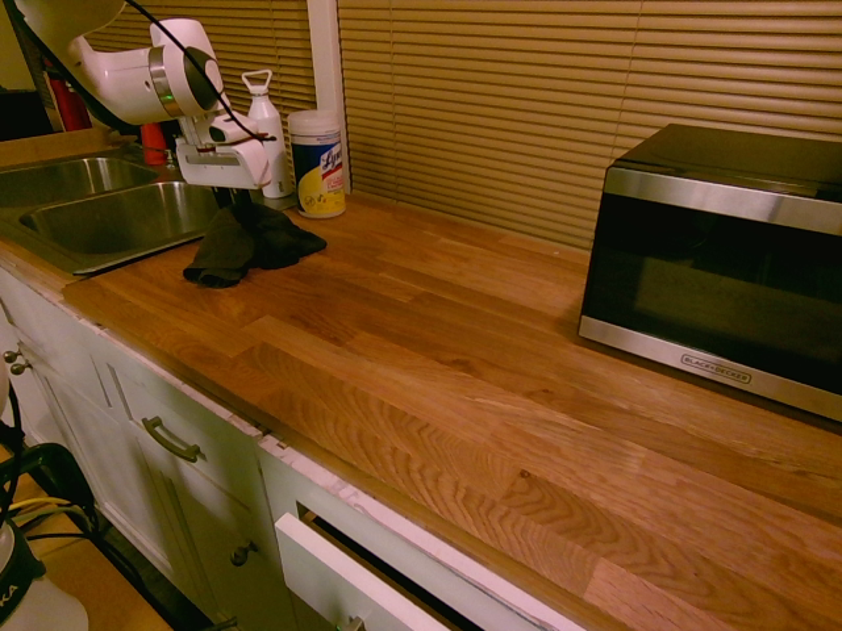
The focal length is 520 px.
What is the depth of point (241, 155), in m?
0.82
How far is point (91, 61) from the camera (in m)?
0.65
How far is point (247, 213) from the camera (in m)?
0.92
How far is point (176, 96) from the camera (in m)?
0.71
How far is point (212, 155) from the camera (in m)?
0.87
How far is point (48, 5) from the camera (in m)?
0.51
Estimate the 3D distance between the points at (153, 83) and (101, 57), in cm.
7.3
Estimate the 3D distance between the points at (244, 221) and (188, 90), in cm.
25.4
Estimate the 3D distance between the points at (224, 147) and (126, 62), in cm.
16.8
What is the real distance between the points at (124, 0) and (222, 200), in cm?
41.2
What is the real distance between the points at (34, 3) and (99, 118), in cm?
21.3
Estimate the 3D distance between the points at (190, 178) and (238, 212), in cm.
11.2
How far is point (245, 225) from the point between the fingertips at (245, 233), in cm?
3.3
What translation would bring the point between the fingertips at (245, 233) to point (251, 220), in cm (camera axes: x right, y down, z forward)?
1.9, -2.0, -2.0
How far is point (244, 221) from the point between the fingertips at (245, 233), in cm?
3.8
